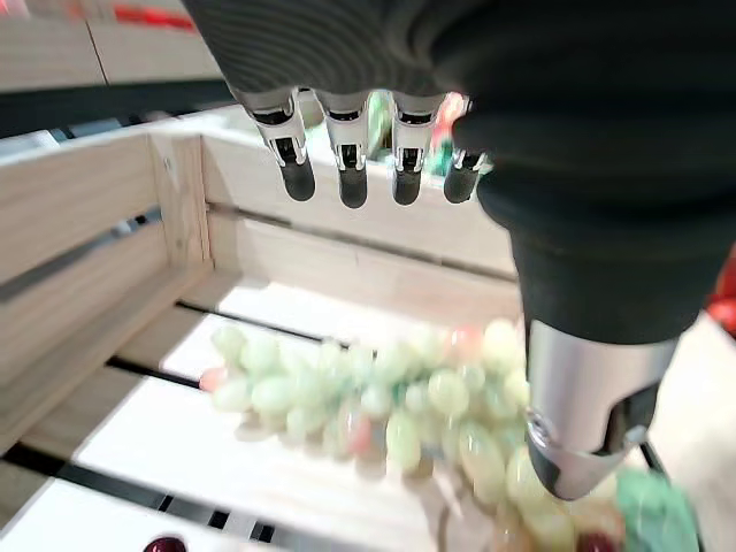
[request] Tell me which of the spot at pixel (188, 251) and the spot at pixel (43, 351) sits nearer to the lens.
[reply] The spot at pixel (43, 351) is nearer.
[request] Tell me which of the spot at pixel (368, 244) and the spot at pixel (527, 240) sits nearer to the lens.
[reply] The spot at pixel (527, 240) is nearer.
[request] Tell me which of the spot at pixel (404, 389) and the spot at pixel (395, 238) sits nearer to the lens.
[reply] The spot at pixel (404, 389) is nearer.
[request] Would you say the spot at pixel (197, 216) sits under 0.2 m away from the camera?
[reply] no
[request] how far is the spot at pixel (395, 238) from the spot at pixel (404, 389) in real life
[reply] Around 0.154 m.
